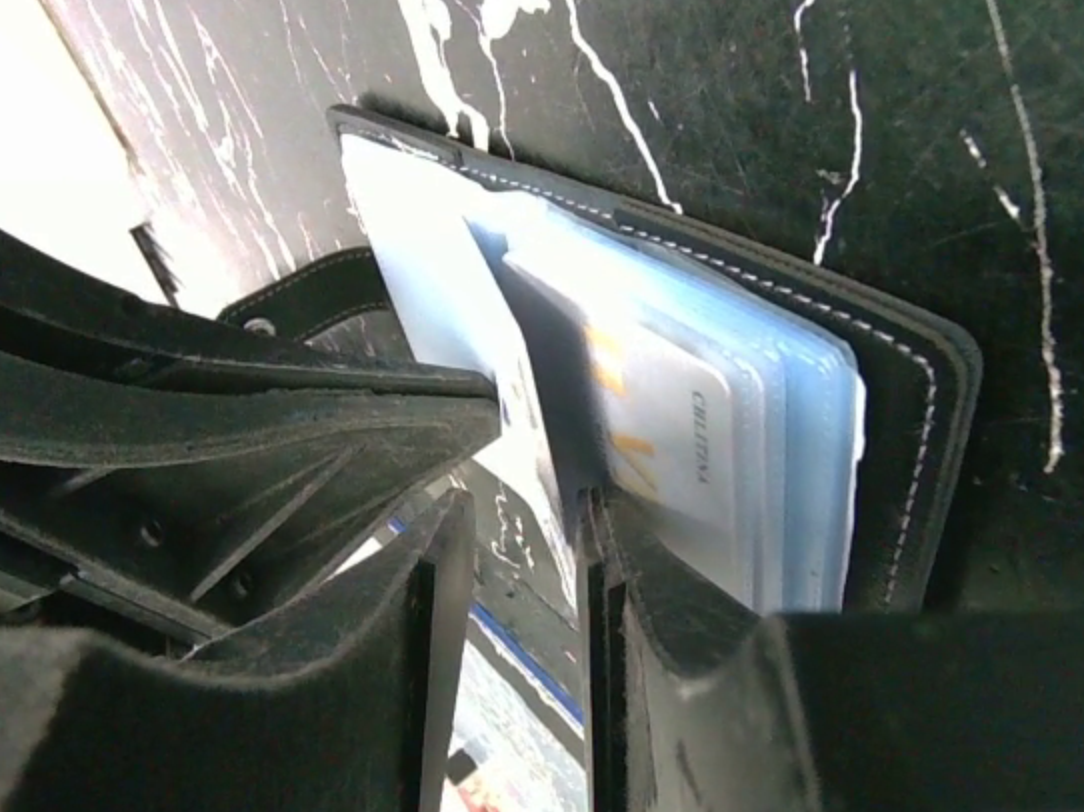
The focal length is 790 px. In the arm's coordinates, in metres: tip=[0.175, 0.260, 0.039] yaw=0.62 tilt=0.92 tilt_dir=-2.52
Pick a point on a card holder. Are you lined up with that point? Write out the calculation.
Card holder: pixel (919, 363)
Spot straight below the gripper: (576, 467)
Gap right in the image ≈ 0.046 m
Gap up in the image ≈ 0.064 m
Image right, in the arm's axes = (cos(yaw), sin(yaw)) = (cos(0.62), sin(0.62)) = (0.814, 0.581)
Image up, in the arm's axes = (-sin(yaw), cos(yaw)) = (-0.581, 0.814)
Move = gap right * image right + gap up * image up = 0.046 * (0.814, 0.581) + 0.064 * (-0.581, 0.814) = (0.000, 0.079) m
New position = tip + move = (0.175, 0.260) + (0.000, 0.079) = (0.175, 0.339) m
Distance to move = sqrt(0.000^2 + 0.079^2) = 0.079 m
Lined up (within 0.02 m)? 0.079 >= 0.02, so no
